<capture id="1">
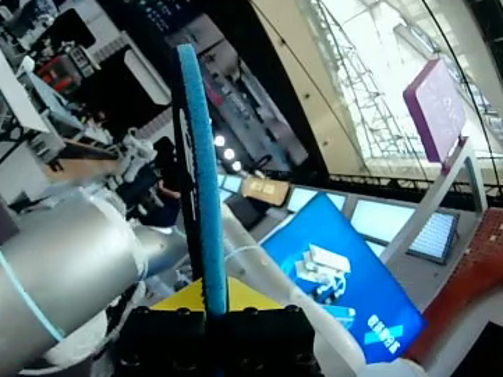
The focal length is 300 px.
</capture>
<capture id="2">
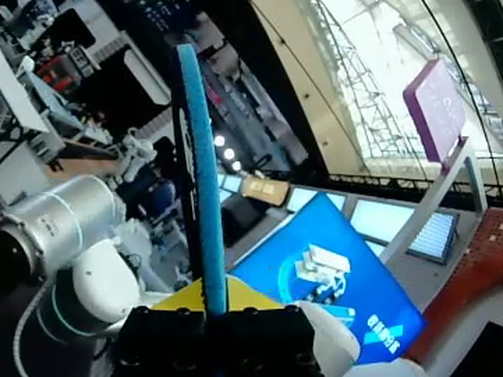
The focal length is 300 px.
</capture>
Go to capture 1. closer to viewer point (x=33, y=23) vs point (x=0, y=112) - Point (x=0, y=112).
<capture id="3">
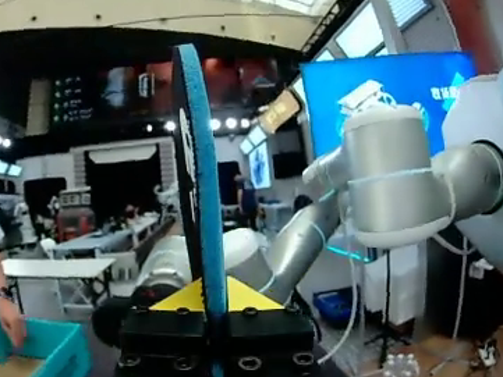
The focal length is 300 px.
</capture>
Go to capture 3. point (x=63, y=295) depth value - 2.75 meters.
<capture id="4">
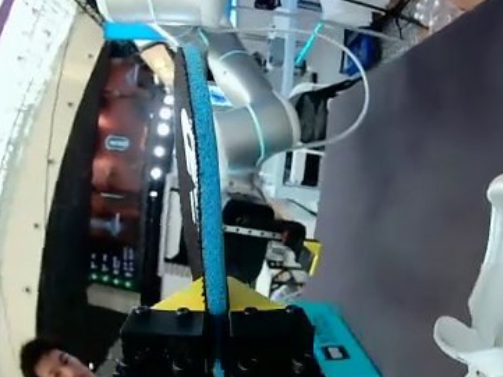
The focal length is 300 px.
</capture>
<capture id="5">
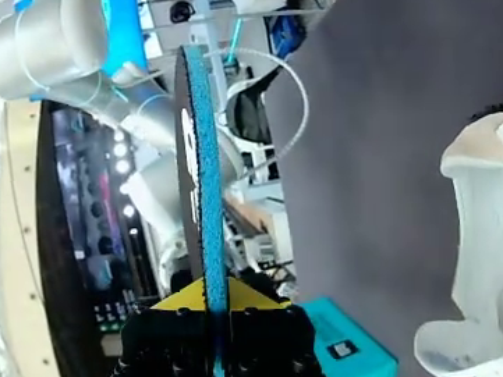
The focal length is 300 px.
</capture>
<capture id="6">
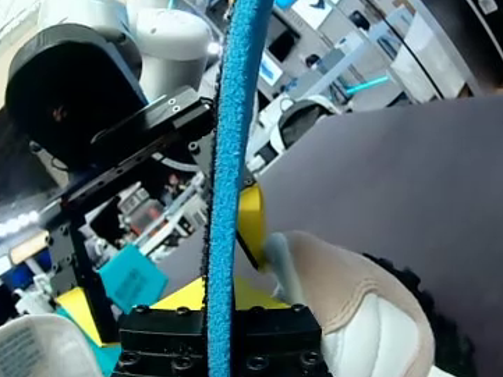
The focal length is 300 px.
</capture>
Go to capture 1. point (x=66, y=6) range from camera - 5.16 meters.
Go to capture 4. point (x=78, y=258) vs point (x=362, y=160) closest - Point (x=362, y=160).
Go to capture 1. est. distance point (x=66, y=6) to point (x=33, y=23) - 1.12 meters.
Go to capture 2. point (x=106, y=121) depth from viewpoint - 5.64 meters.
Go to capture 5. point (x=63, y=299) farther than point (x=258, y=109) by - 3.71 meters.
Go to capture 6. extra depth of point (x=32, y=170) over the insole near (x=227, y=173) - 4.79 meters.
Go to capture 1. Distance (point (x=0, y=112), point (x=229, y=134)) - 4.96 meters.
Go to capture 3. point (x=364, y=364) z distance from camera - 1.53 meters.
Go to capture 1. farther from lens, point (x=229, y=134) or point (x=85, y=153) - Point (x=229, y=134).
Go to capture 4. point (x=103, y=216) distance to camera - 5.75 meters.
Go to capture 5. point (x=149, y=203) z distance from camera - 0.41 meters.
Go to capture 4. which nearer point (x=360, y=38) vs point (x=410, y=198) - Point (x=410, y=198).
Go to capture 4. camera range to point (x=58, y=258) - 5.09 meters.
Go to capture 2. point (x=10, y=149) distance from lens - 1.77 meters.
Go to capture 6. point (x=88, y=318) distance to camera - 0.12 meters.
